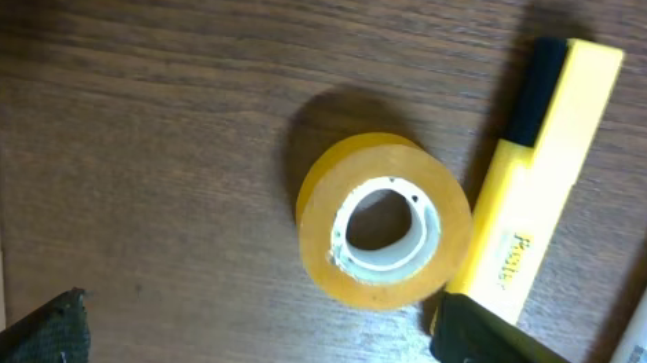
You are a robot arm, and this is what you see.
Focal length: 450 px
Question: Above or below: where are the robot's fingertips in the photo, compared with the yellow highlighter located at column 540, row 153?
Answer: Below

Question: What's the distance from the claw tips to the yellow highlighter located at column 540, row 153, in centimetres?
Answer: Approximately 10.0 cm

